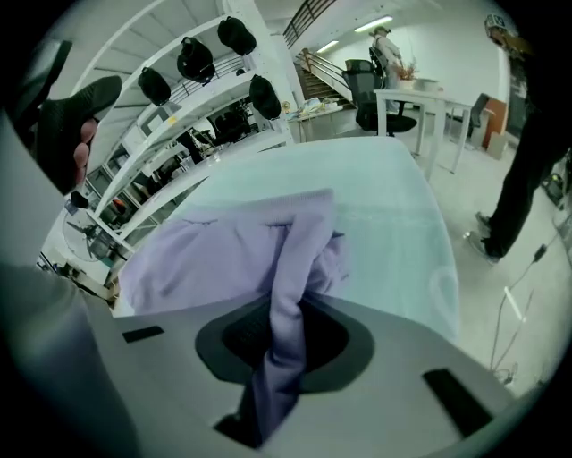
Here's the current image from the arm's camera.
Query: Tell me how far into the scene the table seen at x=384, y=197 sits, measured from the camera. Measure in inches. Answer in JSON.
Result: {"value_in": 5.5}
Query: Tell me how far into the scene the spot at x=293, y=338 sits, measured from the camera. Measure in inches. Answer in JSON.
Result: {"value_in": 3.2}
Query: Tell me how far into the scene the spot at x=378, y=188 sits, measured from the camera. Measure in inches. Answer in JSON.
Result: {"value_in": 6.0}
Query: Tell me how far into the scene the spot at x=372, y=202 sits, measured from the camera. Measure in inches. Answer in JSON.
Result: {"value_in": 5.6}
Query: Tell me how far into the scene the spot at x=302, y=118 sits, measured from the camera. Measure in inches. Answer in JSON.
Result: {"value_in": 29.2}
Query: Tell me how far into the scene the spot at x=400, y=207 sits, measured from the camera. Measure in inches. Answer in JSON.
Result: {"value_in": 4.8}
